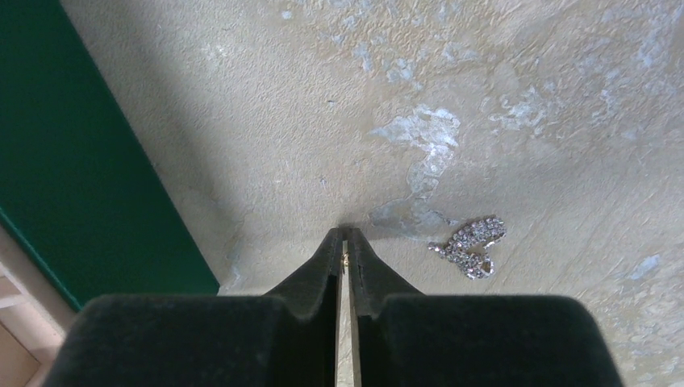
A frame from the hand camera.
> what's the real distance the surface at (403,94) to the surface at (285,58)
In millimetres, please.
43 mm
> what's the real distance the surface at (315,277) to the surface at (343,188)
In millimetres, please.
58 mm
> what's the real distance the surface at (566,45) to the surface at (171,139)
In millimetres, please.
145 mm
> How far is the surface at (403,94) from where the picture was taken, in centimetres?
12.5 cm
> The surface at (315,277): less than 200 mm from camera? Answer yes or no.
yes
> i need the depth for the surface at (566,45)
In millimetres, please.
116 mm
